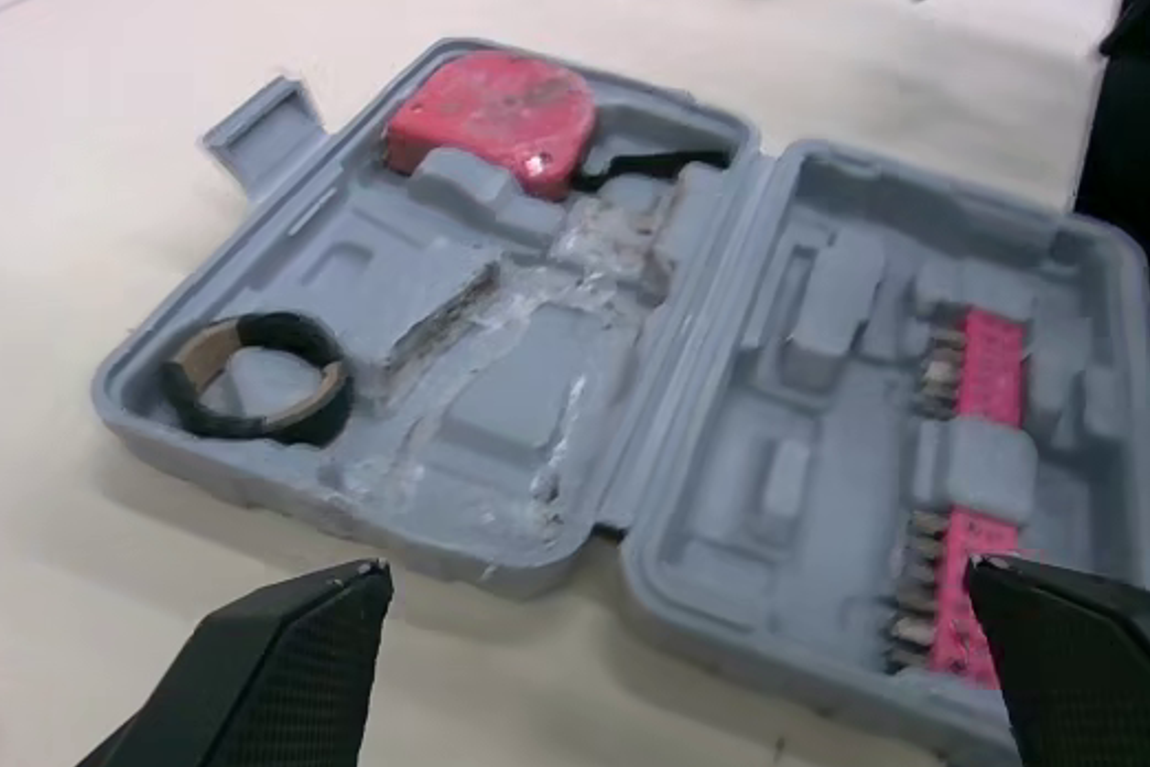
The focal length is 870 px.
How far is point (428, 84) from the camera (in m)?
0.280
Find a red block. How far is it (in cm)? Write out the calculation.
Pixel: (516, 111)
Endpoints: (403, 103), (589, 137)
Size in the image = √((589 - 403)² + (137 - 103)²) = 189 px
Physical size ≈ 6.0 cm
Distance = focal length · physical size / size in the image = 870 · 6.0 / 189 = 27.6 cm
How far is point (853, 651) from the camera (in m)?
0.196
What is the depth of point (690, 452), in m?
0.202
